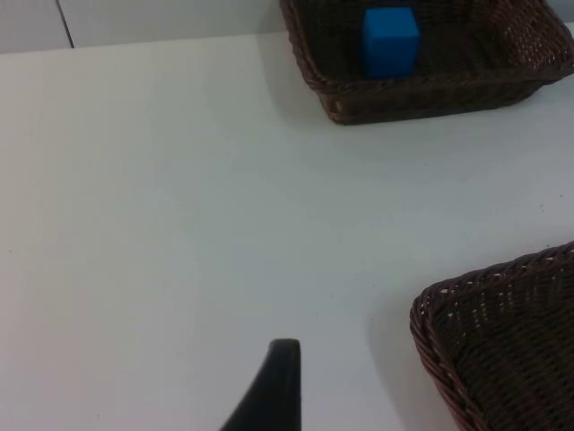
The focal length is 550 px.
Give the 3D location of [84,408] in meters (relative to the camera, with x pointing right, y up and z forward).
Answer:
(-0.152, -0.135, 0.410)

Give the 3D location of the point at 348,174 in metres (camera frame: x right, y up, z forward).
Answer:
(0.058, 0.051, 0.551)

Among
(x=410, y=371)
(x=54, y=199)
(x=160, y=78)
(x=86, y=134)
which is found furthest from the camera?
(x=160, y=78)

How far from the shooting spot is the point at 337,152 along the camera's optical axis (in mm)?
569

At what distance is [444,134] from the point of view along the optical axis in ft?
1.932

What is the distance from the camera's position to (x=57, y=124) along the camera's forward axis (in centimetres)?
57.6

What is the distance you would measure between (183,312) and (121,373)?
0.216 feet

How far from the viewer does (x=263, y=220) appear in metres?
0.515

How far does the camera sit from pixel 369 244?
50.3 cm

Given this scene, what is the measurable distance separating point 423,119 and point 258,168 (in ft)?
0.630

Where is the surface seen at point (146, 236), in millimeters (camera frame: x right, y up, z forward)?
(-130, -10, 499)

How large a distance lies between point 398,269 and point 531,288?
4.24 inches

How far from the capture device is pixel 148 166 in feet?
1.795

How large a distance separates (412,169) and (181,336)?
0.921 feet

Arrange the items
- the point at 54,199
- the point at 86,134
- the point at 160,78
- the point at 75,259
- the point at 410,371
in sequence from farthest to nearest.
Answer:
the point at 160,78
the point at 86,134
the point at 54,199
the point at 75,259
the point at 410,371

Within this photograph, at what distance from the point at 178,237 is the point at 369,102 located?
231 millimetres

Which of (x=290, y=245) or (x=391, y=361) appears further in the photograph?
(x=290, y=245)

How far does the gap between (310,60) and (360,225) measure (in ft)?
0.552

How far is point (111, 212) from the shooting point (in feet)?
1.685

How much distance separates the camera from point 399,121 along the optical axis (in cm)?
59.7

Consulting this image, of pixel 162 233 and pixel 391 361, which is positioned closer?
pixel 391 361

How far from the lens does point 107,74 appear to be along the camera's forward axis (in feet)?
2.043

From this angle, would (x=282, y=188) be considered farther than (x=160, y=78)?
No
